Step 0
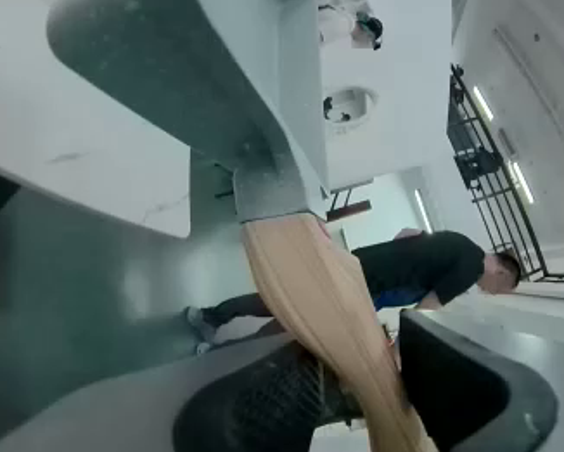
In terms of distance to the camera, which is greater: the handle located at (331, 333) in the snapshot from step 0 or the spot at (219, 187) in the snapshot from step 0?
Looks like the spot at (219, 187) in the snapshot from step 0.
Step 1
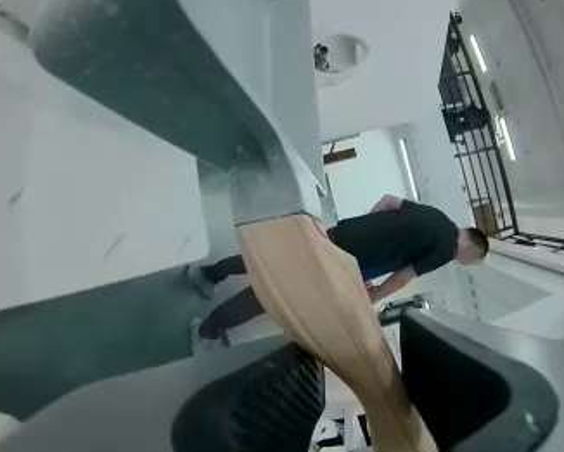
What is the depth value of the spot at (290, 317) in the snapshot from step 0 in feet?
It's about 0.3 ft away.
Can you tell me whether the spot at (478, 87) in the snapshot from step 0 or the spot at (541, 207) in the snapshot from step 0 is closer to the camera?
It looks like the spot at (541, 207) in the snapshot from step 0 is nearer.
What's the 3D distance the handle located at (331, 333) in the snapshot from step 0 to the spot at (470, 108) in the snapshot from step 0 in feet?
Roughly 17.2 ft in a straight line.
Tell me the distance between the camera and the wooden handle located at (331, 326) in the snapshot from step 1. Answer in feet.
Estimated at 0.3 ft.
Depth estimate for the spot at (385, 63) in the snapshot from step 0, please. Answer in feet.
It's about 7.7 ft away.
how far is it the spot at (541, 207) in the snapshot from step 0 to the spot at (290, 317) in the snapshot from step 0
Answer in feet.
18.9 ft
